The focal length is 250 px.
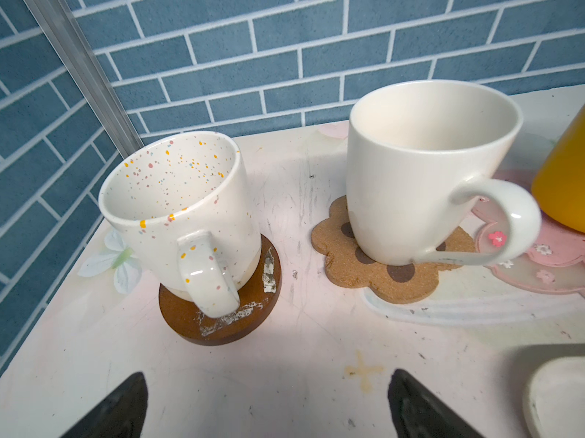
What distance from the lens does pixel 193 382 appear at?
0.159 m

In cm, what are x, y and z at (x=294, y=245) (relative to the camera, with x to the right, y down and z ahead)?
(0.0, 2.4, 23.3)

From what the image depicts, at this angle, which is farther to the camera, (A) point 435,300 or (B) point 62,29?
(B) point 62,29

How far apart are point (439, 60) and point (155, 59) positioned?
410 millimetres

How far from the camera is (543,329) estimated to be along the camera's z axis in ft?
0.556

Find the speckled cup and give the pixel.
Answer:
[176,212]

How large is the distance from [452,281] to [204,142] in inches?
8.19

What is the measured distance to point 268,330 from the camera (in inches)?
7.12

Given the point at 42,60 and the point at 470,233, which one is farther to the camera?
the point at 42,60

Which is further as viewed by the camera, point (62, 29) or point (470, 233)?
point (62, 29)

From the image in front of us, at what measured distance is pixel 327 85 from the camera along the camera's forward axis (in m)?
0.394

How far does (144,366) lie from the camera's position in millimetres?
168

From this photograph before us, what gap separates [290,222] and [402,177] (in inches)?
5.27

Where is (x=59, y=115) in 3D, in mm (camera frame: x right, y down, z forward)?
(-325, -135, 319)

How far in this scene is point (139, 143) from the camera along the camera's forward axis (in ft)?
1.410

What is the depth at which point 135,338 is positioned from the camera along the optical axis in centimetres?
18.3

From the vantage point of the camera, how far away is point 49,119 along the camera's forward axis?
30.4cm

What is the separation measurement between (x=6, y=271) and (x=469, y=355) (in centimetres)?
43.0
